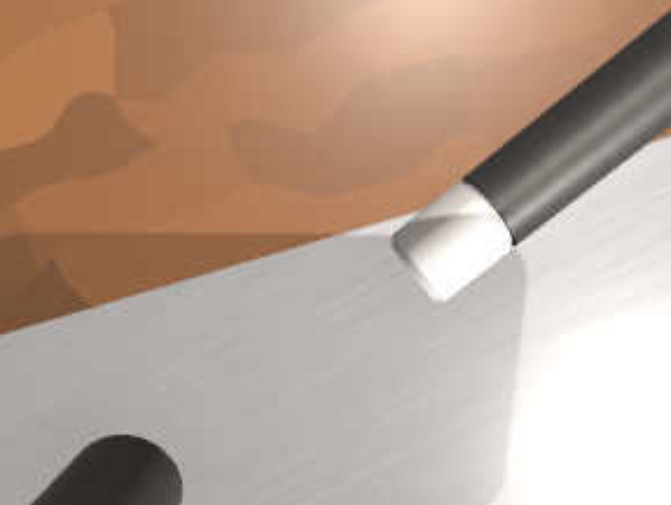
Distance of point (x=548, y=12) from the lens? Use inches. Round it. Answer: 3
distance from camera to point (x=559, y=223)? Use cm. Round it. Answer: 8
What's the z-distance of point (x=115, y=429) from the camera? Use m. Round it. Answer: 0.09
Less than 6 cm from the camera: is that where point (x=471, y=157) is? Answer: No.
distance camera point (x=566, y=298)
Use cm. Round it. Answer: 8
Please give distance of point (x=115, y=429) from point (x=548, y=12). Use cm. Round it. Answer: 8
